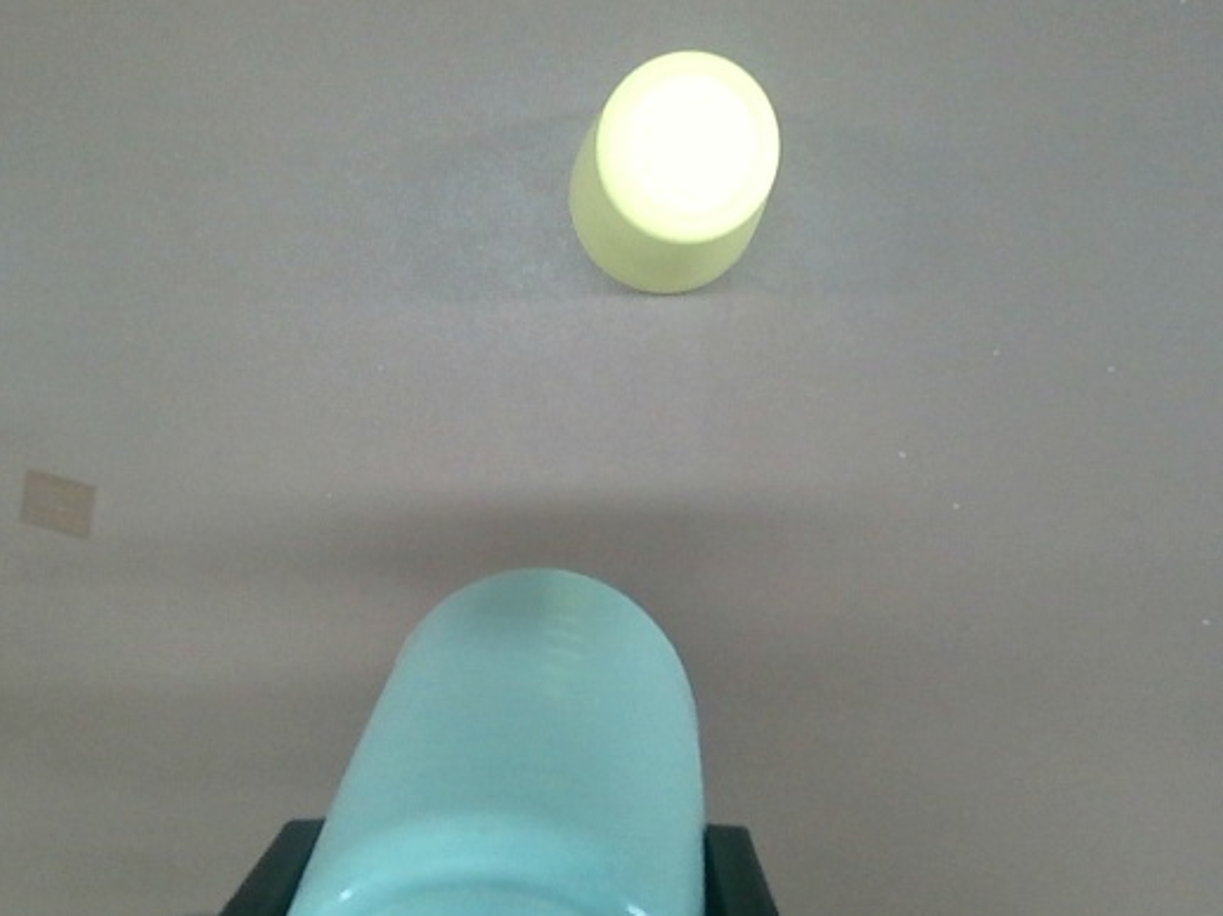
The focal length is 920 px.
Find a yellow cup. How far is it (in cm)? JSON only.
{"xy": [675, 173], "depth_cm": 28.2}
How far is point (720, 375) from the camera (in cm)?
37.5
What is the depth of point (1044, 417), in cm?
37.7
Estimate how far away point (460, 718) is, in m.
0.142
